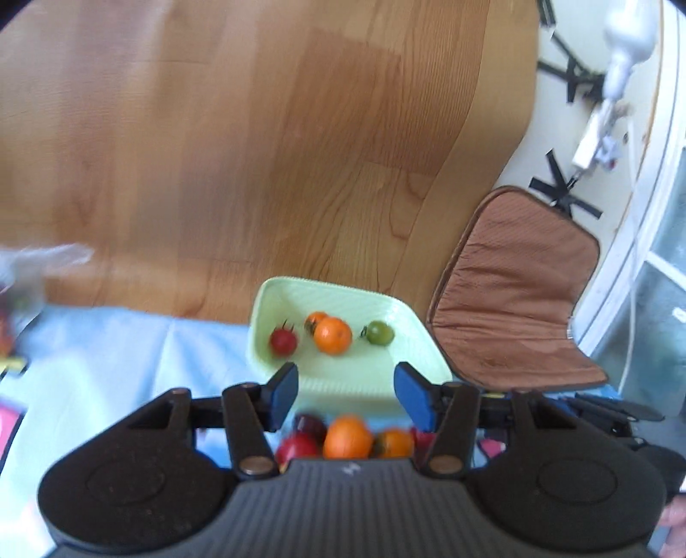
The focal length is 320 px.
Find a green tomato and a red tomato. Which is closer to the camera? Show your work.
Green tomato: pixel (380, 332), depth ≈ 36.3 cm
Red tomato: pixel (282, 340), depth ≈ 29.7 cm
Depths: 29.7 < 36.3
Closer to the camera: red tomato
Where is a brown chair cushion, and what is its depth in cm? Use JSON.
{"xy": [519, 292], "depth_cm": 46.5}
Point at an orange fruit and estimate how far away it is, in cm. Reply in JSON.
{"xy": [332, 335], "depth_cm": 31.3}
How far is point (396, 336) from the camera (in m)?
0.369
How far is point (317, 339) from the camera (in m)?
0.315
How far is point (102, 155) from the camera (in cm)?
23.2
